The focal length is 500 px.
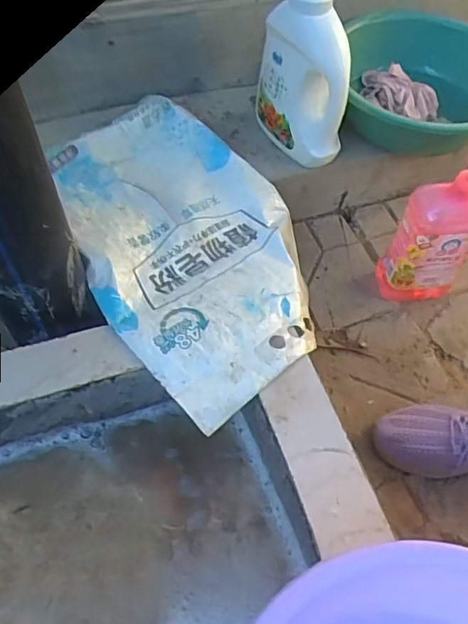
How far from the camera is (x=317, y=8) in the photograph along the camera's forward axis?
707mm

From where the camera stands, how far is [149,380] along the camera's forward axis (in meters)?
0.63

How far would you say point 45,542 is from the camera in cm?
62.6

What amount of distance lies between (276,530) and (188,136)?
2.056ft

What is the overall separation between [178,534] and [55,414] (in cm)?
21.8

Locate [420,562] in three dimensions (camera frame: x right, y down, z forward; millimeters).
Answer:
(147, 198, 396)

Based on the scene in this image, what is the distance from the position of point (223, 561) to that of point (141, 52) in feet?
2.66

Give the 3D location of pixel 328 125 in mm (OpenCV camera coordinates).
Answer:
(157, -308, 829)

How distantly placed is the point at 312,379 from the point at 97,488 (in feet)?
1.04

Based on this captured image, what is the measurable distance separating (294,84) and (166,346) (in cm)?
46.3

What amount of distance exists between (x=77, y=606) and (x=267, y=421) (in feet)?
1.02

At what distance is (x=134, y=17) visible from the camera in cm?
82.9

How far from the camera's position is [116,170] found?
79.4 centimetres

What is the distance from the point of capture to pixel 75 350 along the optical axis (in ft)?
2.10

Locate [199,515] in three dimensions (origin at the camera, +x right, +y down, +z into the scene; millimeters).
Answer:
(-44, 261, 643)

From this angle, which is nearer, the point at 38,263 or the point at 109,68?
the point at 38,263

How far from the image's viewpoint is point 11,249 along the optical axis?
0.57 metres

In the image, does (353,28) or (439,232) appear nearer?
(439,232)

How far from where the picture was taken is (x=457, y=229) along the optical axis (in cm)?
71.7

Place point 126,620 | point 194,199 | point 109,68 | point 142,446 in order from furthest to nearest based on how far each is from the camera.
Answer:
1. point 109,68
2. point 194,199
3. point 142,446
4. point 126,620

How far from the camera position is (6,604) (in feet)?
1.93

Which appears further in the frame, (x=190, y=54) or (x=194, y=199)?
(x=190, y=54)

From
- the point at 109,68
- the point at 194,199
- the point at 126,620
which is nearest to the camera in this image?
the point at 126,620
